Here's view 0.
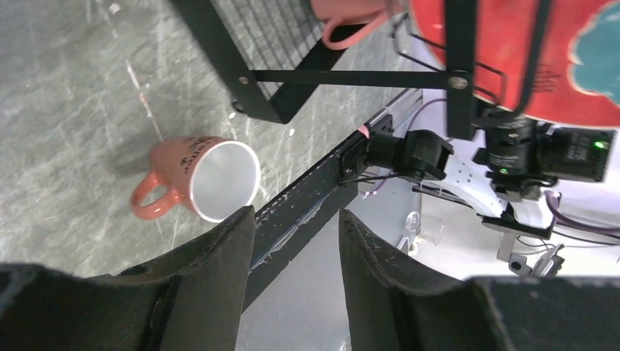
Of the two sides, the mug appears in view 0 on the left.
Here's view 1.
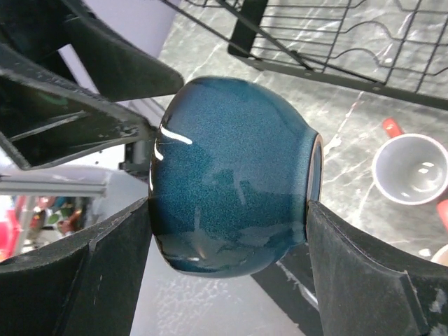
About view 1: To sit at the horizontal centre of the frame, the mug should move left.
